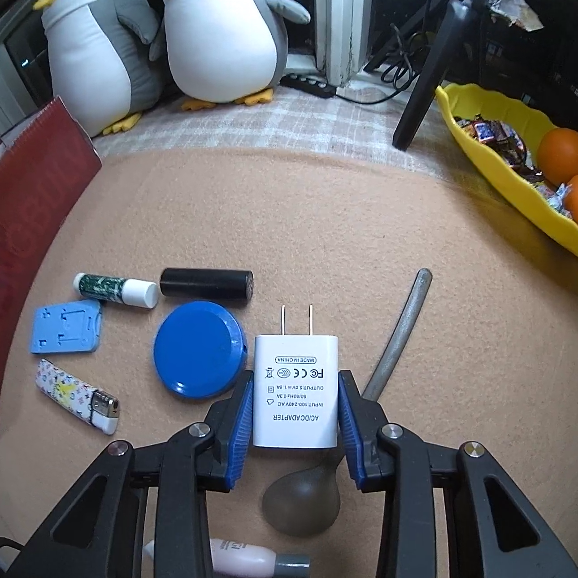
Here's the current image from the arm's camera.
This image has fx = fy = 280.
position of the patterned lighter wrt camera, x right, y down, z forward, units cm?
[-13.0, 5.4, 12.2]

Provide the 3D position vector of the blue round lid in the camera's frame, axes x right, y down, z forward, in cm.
[-4.6, 2.1, 12.7]

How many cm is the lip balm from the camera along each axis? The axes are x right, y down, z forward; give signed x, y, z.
[-10.8, -1.1, 14.1]

